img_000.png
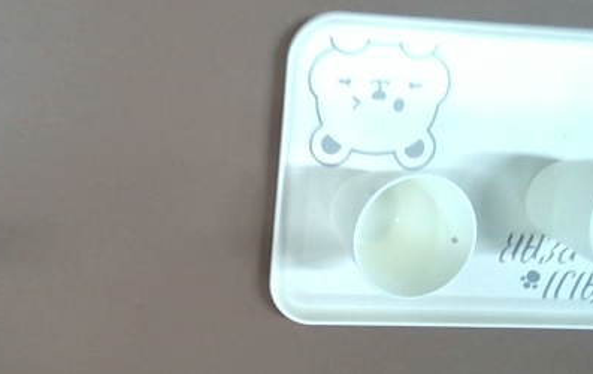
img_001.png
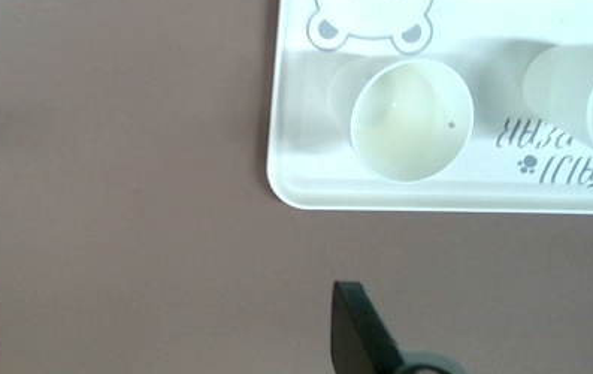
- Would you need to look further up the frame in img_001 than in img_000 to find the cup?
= yes
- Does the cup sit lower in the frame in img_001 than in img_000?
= no
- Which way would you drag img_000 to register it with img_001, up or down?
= up
